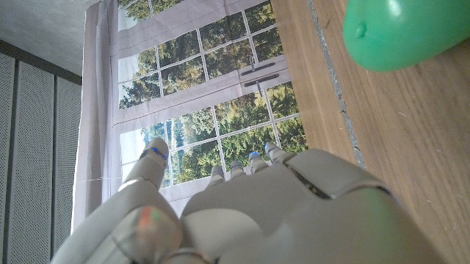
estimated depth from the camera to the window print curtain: 63.0cm.
